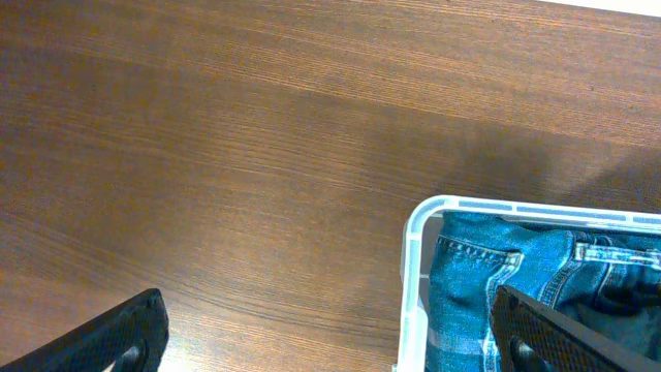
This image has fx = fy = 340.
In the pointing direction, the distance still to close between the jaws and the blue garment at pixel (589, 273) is 0.135 m.
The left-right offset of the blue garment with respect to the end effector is 0.204 m right.
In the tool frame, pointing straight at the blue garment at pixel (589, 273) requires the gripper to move down.
